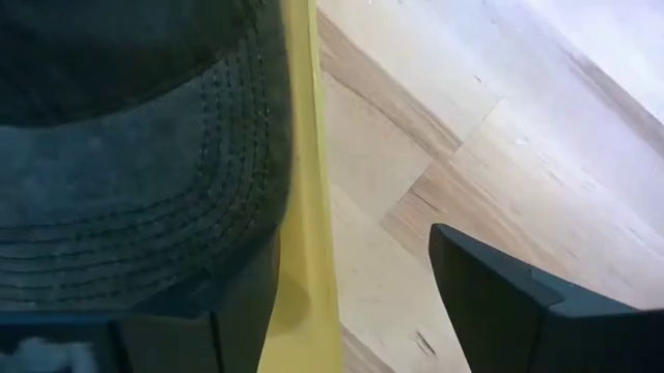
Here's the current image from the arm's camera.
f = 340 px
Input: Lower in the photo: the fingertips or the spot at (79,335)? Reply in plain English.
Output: The spot at (79,335) is lower in the photo.
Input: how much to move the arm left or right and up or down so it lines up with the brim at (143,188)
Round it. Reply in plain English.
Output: For the TCP to aim directly at the brim at (143,188), the required in-plane correction is 9 cm to the left and 1 cm up.
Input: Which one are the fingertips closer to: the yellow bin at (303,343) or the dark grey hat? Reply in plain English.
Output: From the fingertips, the nearer of the yellow bin and the dark grey hat is the yellow bin.
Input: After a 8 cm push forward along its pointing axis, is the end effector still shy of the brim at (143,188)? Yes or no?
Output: No.
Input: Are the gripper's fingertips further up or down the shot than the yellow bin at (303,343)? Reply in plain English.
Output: The gripper's fingertips are further up in the shot.
